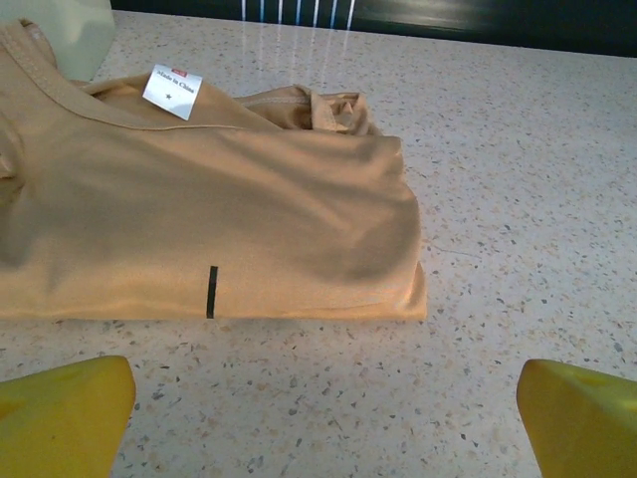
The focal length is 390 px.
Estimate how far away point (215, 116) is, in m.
0.216
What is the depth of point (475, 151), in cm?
28.5
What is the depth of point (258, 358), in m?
0.165
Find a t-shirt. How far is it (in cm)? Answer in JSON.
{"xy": [249, 219], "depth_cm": 16.8}
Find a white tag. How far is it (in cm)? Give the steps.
Position in the image: (172, 86)
Endpoints: (148, 82), (195, 99)
Size in the image = √((195 - 148)² + (99 - 82)²) = 50 px
Actual size ≈ 2.5 cm
Distance from the camera = focal length · actual size / size in the image = 390 · 2.5 / 50 = 19.5 cm
